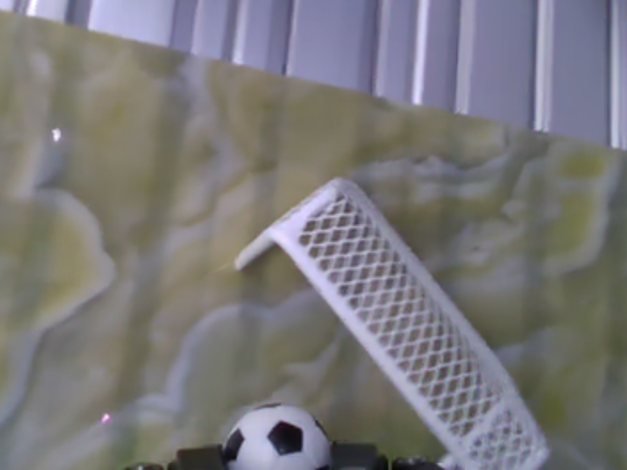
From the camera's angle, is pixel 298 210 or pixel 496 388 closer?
pixel 298 210

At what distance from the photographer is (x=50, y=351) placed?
10.93 inches

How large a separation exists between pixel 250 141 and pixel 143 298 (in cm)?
7.5

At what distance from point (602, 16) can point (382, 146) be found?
138mm

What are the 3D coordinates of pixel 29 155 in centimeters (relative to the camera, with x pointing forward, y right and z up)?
(29.0, -10.3, 2.9)

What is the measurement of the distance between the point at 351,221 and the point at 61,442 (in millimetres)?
124

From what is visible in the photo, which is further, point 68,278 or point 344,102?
point 344,102

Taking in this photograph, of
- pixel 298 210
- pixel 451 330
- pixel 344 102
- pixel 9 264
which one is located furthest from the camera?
pixel 344 102

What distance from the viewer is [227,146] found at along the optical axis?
1.029ft

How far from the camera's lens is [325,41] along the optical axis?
0.34m

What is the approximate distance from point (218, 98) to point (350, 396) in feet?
0.42

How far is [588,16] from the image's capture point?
0.38m

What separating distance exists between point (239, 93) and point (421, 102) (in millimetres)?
80

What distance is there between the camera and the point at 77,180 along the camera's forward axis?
0.29m

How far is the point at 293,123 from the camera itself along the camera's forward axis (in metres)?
0.32

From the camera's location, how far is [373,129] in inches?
13.17

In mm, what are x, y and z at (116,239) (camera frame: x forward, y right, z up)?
(293, -72, -2)

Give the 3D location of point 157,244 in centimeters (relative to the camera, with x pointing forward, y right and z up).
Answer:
(29.7, -5.8, -0.4)

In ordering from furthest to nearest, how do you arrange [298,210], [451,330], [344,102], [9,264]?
[344,102] > [451,330] > [9,264] > [298,210]

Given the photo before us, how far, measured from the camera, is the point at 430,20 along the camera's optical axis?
35.7 centimetres

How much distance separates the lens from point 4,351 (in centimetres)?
27.3

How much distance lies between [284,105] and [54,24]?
0.09 m

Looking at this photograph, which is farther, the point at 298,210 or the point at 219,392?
the point at 219,392
